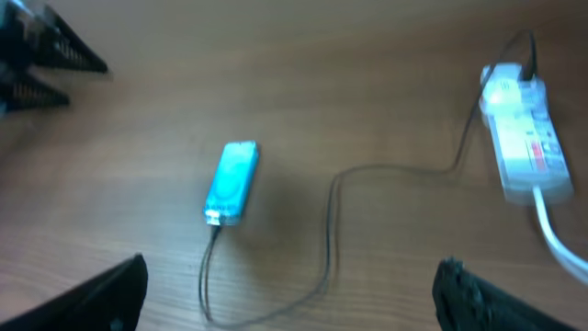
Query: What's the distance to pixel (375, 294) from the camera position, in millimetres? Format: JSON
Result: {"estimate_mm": 354}
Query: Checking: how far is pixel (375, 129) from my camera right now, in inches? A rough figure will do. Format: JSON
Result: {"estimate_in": 19}
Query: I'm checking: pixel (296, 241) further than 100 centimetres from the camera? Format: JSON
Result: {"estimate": false}
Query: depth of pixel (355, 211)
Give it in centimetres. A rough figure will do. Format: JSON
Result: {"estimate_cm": 42}
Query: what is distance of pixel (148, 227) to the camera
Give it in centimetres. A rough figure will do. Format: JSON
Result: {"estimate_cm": 52}
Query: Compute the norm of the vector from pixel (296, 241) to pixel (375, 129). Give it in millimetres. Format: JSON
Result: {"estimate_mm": 225}
